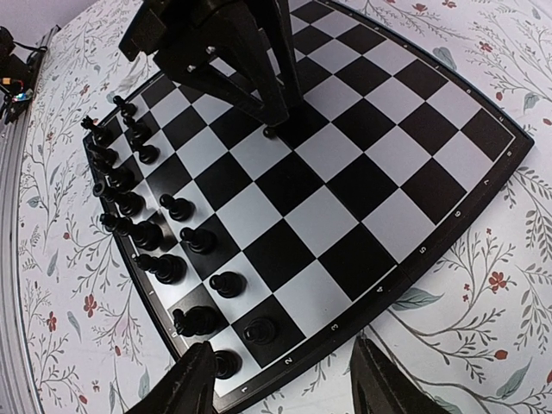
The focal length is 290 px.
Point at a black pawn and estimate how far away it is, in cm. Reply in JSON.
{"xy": [181, 209], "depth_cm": 18.6}
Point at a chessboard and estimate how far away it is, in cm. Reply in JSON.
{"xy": [277, 243], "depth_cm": 17.0}
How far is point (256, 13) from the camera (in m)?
0.16
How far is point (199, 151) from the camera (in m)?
0.20
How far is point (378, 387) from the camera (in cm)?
6.8
